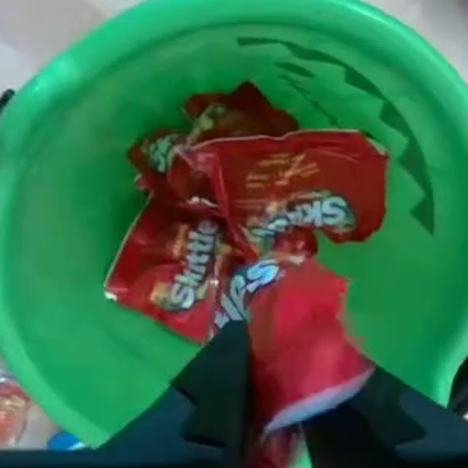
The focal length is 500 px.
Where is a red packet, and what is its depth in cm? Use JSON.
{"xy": [174, 258], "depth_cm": 23.6}
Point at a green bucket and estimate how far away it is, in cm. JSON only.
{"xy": [340, 64], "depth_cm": 16.3}
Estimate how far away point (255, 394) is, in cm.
8.6
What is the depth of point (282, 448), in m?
0.09
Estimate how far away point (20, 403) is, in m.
0.31
